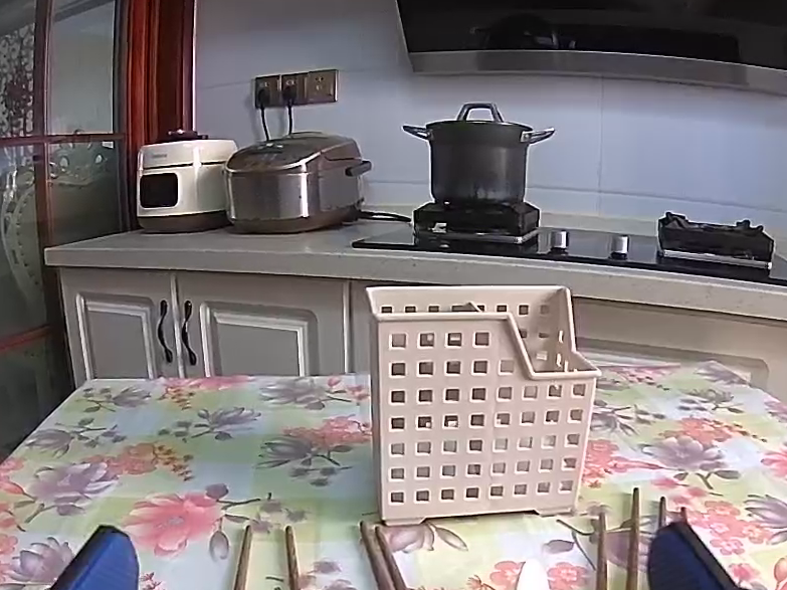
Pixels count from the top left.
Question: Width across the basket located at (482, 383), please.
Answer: Approximately 14.5 cm

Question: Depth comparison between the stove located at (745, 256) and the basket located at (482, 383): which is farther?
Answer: The stove

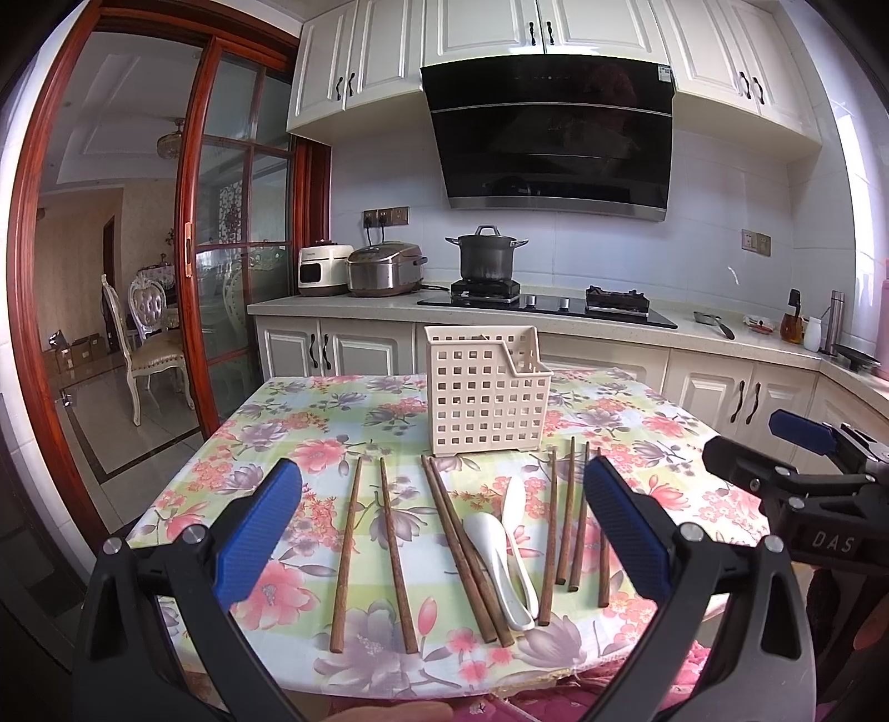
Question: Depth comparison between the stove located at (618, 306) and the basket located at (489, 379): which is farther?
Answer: The stove

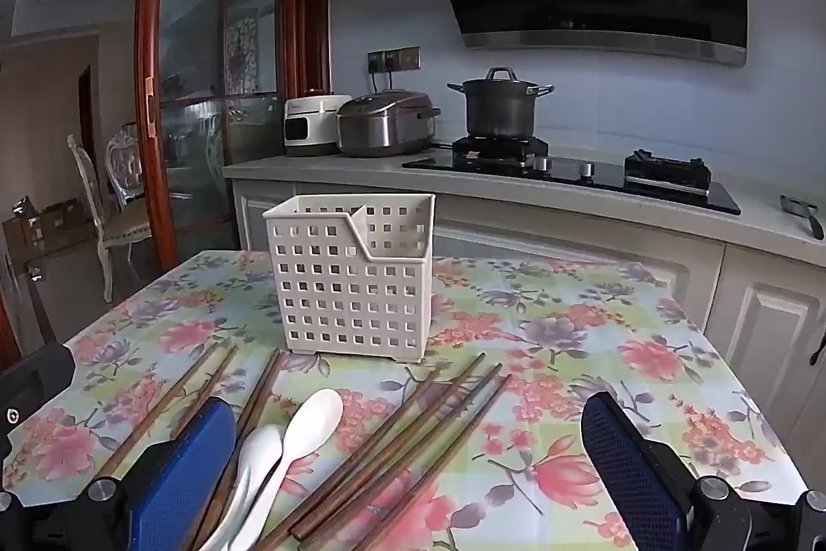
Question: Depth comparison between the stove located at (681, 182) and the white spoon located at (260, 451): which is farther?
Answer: The stove

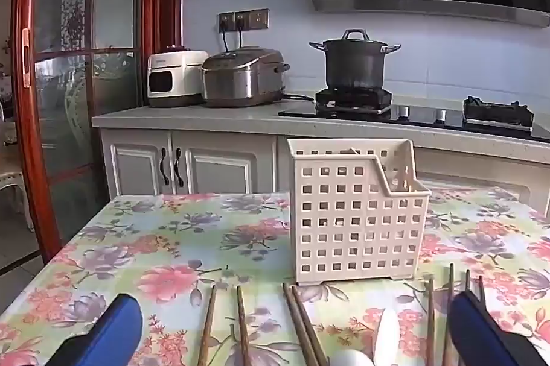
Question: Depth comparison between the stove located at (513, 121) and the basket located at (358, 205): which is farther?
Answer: The stove

